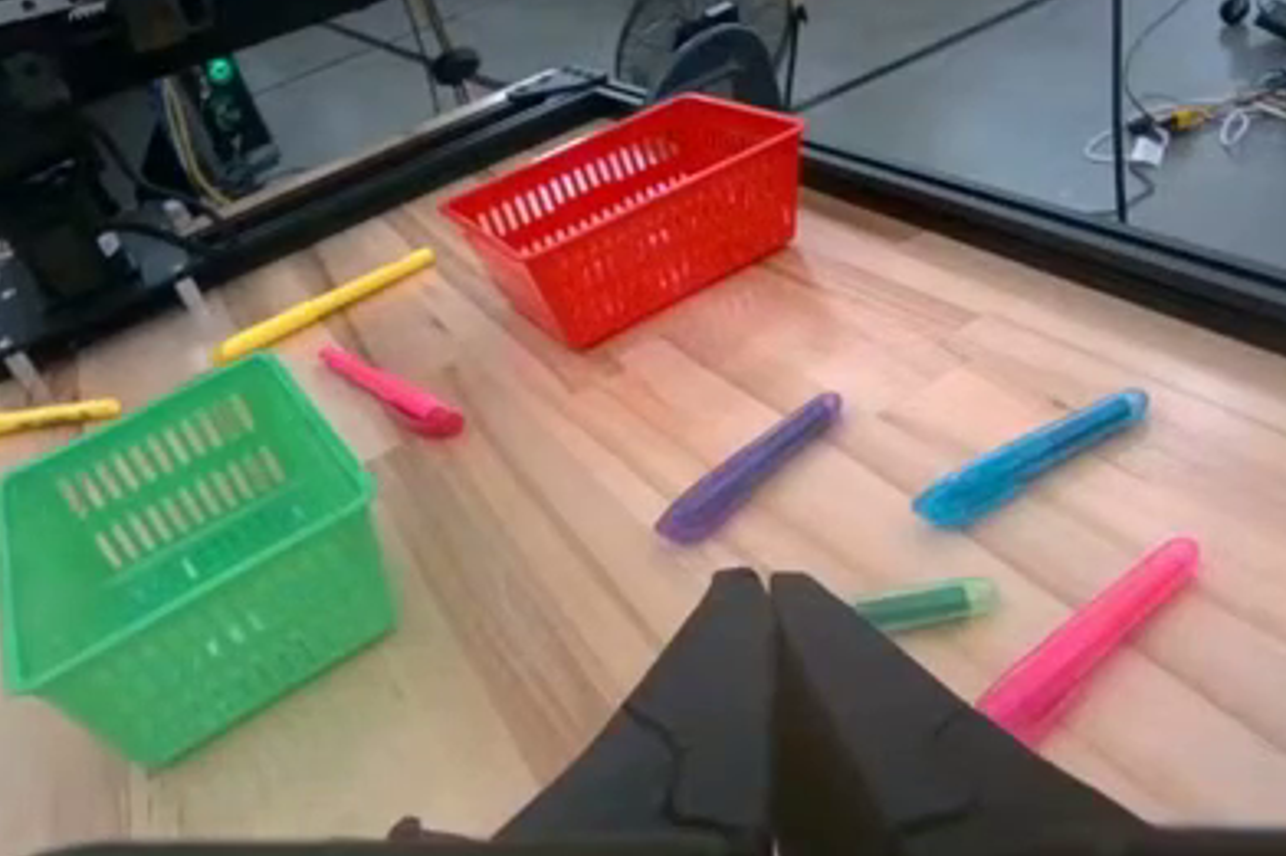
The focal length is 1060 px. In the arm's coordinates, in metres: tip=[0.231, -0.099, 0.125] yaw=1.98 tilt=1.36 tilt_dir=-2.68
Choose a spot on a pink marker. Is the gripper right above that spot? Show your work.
Pink marker: at (1035, 693)
Going straight down, the gripper lands: below the picture
Gap right in the picture ≈ 0.049 m
Gap up in the picture ≈ 0.104 m
Picture right, in the arm's axes = (cos(yaw), sin(yaw)) = (cos(1.98), sin(1.98)) = (-0.398, 0.917)
Picture up, in the arm's axes = (-sin(yaw), cos(yaw)) = (-0.917, -0.398)
Move = gap right × picture right + gap up × picture up = 0.049 × (-0.398, 0.917) + 0.104 × (-0.917, -0.398) = (-0.115, 0.004) m
New position = tip + move = (0.231, -0.099) + (-0.115, 0.004) = (0.116, -0.095) m
Length of the move = √((-0.115)² + 0.004²) = 0.115 m
Lined up (within 0.02 m)? 0.115 ≥ 0.02, so no
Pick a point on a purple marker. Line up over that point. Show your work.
Purple marker: at (713, 500)
Going straight down, the gripper lands: below the picture
Gap right in the picture ≈ -0.028 m
Gap up in the picture ≈ 0.209 m
Picture right, in the arm's axes = (cos(yaw), sin(yaw)) = (cos(1.98), sin(1.98)) = (-0.398, 0.917)
Picture up, in the arm's axes = (-sin(yaw), cos(yaw)) = (-0.917, -0.398)
Move = gap right × picture right + gap up × picture up = -0.028 × (-0.398, 0.917) + 0.209 × (-0.917, -0.398) = (-0.181, -0.109) m
New position = tip + move = (0.231, -0.099) + (-0.181, -0.109) = (0.050, -0.208) m
Length of the move = √((-0.181)² + (-0.109)²) = 0.211 m
Lined up before the move (within 0.02 m)? 0.211 ≥ 0.02, so no
